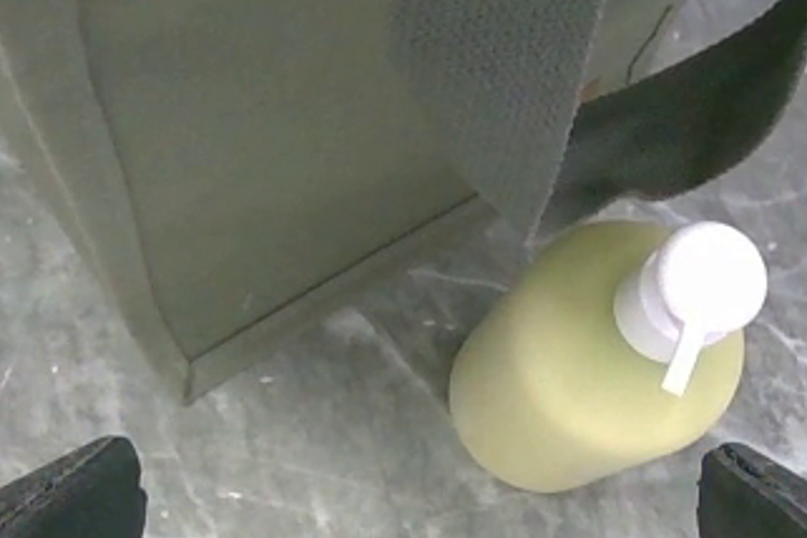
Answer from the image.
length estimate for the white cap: 4.2 centimeters
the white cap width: 2.8 centimeters
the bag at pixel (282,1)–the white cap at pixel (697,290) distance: 12.8 centimeters
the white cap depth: 25.4 centimeters
